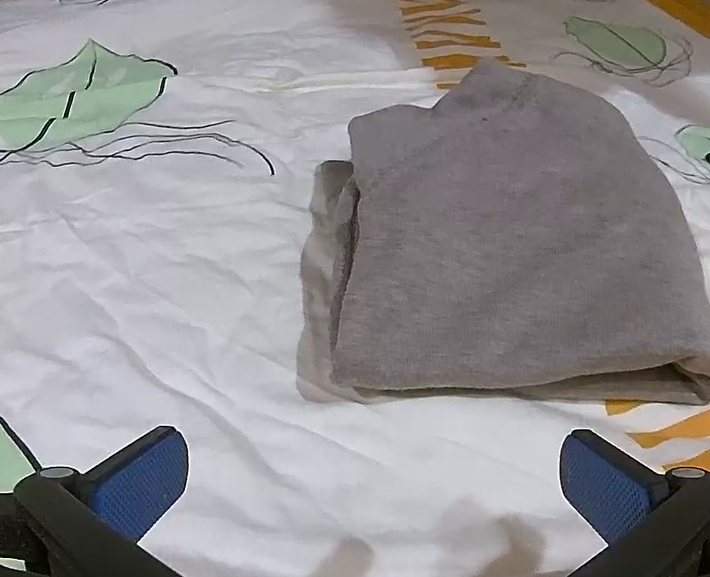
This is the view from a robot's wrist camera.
the surface at (662,197) distance from lens: 31.9cm
the surface at (466,163) camera depth: 33.7cm
closer: the surface at (242,268) or the surface at (7,381): the surface at (7,381)
which farther the surface at (387,118) or the surface at (600,337): the surface at (387,118)
the surface at (303,388) distance from viewpoint: 28.9cm
